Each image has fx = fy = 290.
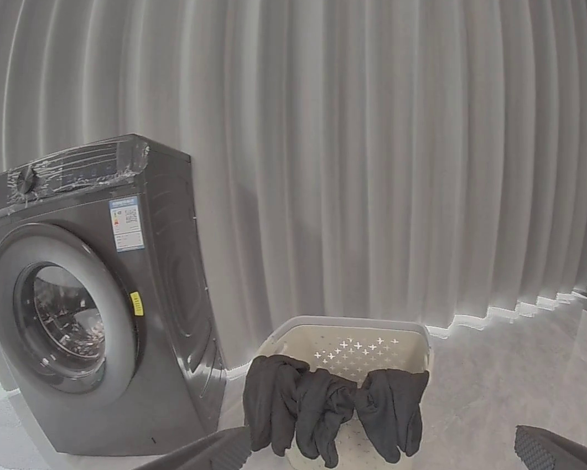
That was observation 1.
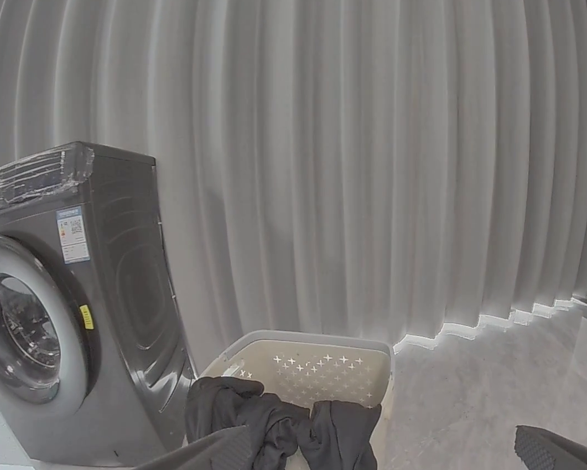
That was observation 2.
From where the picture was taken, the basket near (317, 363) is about 26.5 inches away.
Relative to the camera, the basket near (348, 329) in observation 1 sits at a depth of 28.8 inches.
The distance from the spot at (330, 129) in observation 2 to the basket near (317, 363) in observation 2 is 30.4 inches.
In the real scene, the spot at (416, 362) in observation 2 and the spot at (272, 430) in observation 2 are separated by 32.5 inches, point to point.
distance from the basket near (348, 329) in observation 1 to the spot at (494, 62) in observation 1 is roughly 52.4 inches
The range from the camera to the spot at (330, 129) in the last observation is 39.7 inches.
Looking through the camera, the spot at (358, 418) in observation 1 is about 19.3 inches away.
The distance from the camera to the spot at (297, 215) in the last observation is 39.8 inches.
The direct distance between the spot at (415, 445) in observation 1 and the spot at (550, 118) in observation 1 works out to 64.9 inches.
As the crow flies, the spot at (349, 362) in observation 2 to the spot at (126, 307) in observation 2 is 22.3 inches.
